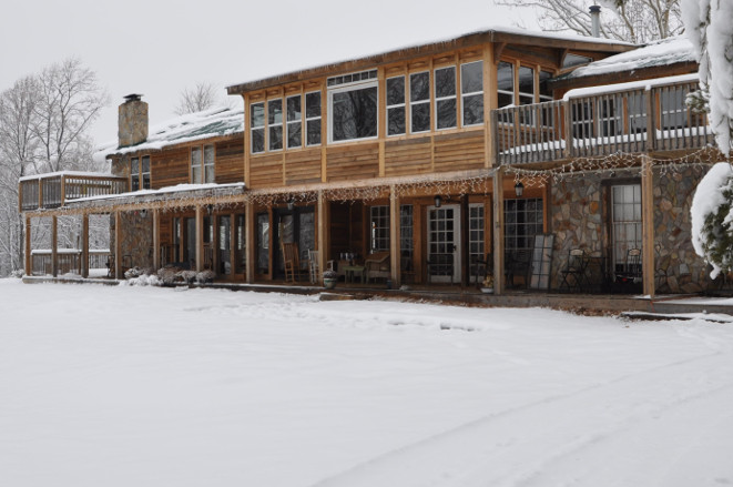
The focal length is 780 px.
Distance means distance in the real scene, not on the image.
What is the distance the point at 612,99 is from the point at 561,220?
10.1ft

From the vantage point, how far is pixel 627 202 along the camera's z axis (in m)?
15.3

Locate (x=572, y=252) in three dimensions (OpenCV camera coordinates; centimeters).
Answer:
(424, 18, 1583)

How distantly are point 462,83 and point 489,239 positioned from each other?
12.4ft

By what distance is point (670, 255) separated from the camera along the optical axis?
578 inches

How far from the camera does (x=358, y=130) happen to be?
17.6 meters

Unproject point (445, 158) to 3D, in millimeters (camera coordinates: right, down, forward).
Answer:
(1607, -1736, 15733)

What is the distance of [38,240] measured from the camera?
43247 millimetres

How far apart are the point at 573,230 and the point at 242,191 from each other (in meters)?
8.60

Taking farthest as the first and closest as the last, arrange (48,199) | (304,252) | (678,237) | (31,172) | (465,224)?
1. (31,172)
2. (48,199)
3. (304,252)
4. (465,224)
5. (678,237)

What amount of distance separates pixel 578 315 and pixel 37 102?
33004 millimetres

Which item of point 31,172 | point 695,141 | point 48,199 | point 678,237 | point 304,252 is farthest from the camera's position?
point 31,172

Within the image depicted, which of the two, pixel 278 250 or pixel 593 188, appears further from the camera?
pixel 278 250

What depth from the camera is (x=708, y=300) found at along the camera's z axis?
1306cm

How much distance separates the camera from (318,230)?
18.8 metres

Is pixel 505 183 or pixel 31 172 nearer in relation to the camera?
pixel 505 183

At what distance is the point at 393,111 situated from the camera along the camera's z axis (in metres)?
16.8

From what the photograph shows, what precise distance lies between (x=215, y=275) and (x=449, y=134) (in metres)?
10.4

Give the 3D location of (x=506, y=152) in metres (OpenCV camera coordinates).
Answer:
(2.68, -1.74, 14.80)

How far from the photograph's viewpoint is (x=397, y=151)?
16618 millimetres

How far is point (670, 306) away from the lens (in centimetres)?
1259

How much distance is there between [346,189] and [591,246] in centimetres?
572
